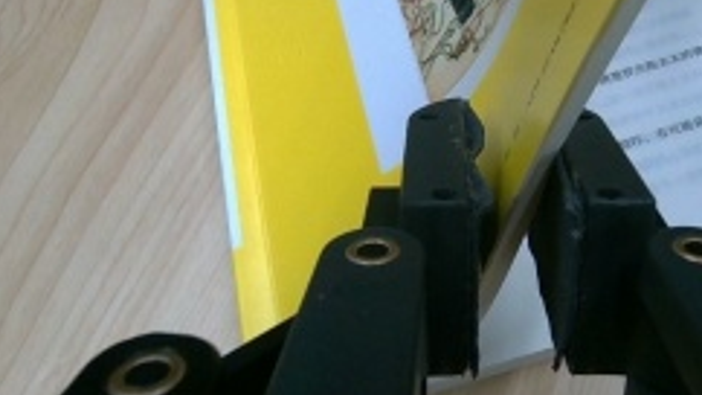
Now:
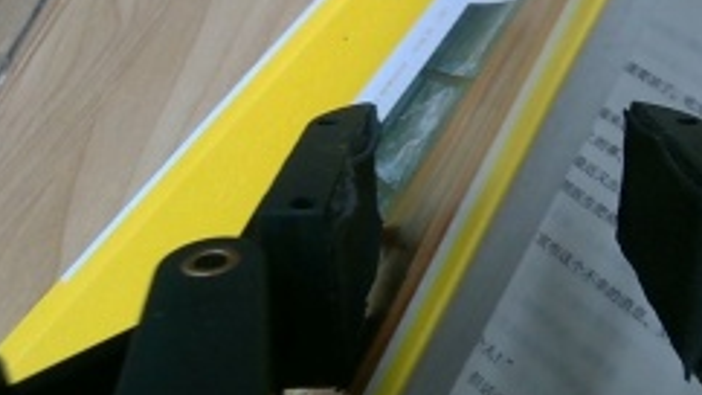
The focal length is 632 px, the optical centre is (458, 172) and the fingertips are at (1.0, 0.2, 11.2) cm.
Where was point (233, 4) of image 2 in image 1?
[112, 36]
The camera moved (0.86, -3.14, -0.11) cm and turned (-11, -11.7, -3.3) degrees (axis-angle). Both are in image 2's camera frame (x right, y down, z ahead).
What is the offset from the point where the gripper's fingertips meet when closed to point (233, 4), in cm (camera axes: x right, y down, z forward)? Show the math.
Same point in image 1: (112, 36)
Lens distortion: small
Without the rotation = (112, 36) rotated by (11, 11.7, 3.3) degrees = (261, -97)
Shift in y = -97 - 4 = -101 px
Pixels from centre = -97 - 172 = -269 px
Depth = (focal length * move down - pixels from centre * move ahead) / shift = (632 * (-3.14) - (-269) * (-0.11)) / (-101) = (-1984.48 - 29.59) / (-101) = -2014.07 / (-101) = 19.9 cm
Right of the camera = (x - centre x) * depth / focal length = (233 - 458) * 19.9 / 632 = -7.1 cm
Down from the camera = (y - centre y) * depth / focal length = (4 - 172) * 19.9 / 632 = -5.3 cm
Offset = (right, down, depth) - fingertips = (-7.1, -5.3, 19.9) - (1.0, 0.2, 11.2) = (-8.1, -5.5, 8.7) cm
Between the fingers? no
